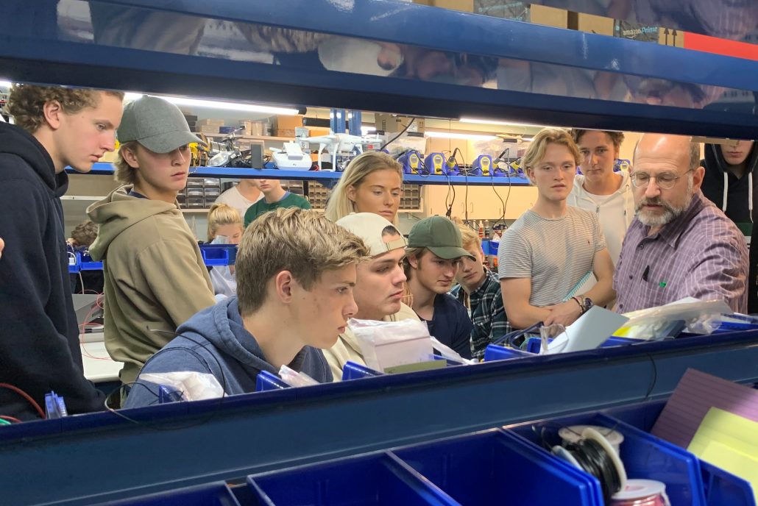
### Find the distance between the gray baseball cap at (x=154, y=125) and the camera.
A) 1.4 metres B) 2.2 metres C) 0.6 metres D) 0.9 metres
B

### How far back from the lens is the eyeglasses on man's face at (x=659, y=179)?
A) 1.4 metres B) 3.4 metres C) 5.3 metres D) 2.2 metres
D

